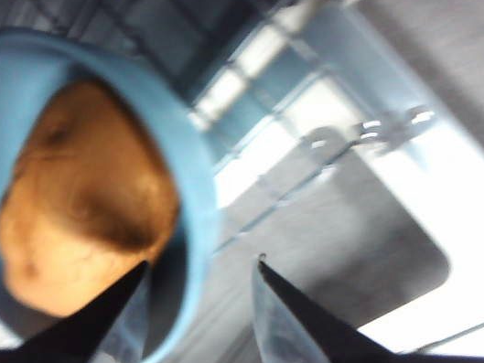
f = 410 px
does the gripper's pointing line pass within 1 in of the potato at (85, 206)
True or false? false
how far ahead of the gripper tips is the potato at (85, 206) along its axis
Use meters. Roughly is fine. 0.01 m
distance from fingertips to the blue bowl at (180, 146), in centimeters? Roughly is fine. 4 cm
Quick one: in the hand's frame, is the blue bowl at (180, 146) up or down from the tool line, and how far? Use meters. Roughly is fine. up by 0.04 m
